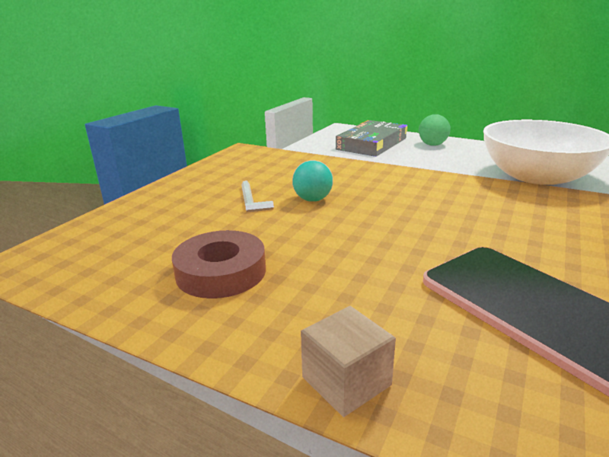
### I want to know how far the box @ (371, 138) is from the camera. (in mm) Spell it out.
Six hundred fourteen millimetres.

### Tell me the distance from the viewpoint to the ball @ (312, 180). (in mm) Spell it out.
Four hundred fifty-two millimetres.

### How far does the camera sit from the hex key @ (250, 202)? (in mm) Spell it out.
Four hundred sixty-one millimetres.

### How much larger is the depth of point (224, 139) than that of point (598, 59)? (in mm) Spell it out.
Four hundred ninety-nine millimetres.

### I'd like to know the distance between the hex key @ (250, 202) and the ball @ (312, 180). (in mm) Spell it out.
Sixty-six millimetres.

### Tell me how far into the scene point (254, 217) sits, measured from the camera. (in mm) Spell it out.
Four hundred forty-eight millimetres.

